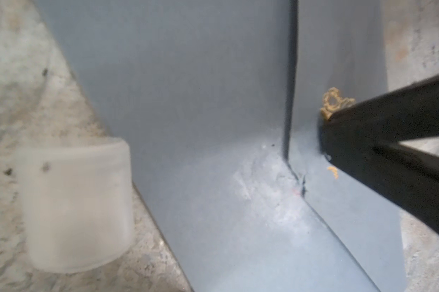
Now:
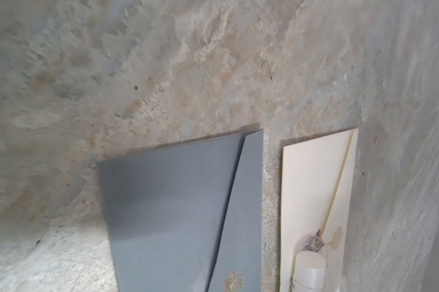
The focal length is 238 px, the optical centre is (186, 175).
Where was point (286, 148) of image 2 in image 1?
out of view
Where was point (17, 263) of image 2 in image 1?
[26, 117]
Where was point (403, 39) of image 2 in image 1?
out of view
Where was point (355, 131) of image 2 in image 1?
out of view
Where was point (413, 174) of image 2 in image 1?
out of view
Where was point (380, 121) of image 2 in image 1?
out of view
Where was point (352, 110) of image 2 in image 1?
out of view
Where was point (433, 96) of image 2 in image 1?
out of view
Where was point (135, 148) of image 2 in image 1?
out of view
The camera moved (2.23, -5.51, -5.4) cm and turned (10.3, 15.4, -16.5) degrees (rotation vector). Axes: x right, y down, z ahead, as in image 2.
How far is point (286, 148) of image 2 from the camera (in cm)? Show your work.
Same point in image 1: out of view, so can't triangulate
Estimated depth ≈ 18.2 cm
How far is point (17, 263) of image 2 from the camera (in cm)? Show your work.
Same point in image 1: (26, 117)
Lens distortion: small, but non-square pixels can throw off triangulation
Estimated depth ≈ 10.7 cm
